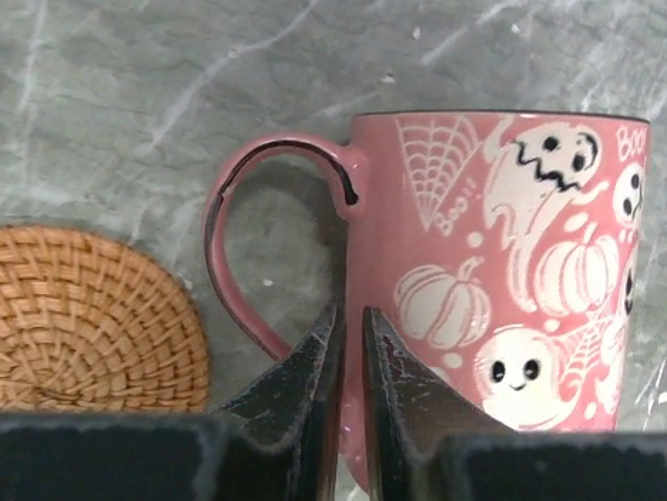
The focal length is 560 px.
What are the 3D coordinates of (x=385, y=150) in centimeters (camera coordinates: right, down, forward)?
(1.4, -2.6, 14.4)

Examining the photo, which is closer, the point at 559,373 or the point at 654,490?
the point at 654,490

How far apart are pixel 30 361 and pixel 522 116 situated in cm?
14.9

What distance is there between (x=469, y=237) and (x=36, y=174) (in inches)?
4.79

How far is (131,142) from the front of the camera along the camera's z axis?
17.0 cm

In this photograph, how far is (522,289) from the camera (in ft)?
0.44

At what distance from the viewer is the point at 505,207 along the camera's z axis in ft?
0.43

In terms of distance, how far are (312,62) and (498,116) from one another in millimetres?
81

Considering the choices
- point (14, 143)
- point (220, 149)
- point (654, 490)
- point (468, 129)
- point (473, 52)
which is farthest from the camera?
point (473, 52)

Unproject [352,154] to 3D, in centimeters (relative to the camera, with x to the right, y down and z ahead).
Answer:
(0.5, -2.6, 15.1)

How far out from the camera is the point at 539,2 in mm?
221

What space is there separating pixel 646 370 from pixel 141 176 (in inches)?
10.43

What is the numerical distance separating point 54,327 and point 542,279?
13.6cm

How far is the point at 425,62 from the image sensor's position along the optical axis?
8.05 inches

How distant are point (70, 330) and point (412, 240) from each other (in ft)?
0.34

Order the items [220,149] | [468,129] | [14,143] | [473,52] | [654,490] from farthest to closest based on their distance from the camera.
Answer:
[473,52]
[220,149]
[14,143]
[468,129]
[654,490]

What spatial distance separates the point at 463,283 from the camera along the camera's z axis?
13.6 cm

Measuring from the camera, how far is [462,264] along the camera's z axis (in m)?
0.14

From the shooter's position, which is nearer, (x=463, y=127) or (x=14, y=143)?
(x=463, y=127)

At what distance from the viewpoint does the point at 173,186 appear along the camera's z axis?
6.95 inches

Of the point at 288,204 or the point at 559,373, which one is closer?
the point at 559,373

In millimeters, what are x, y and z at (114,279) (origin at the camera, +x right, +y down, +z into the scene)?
(-65, 8, 169)

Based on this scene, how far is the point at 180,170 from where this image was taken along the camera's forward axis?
17.7 centimetres
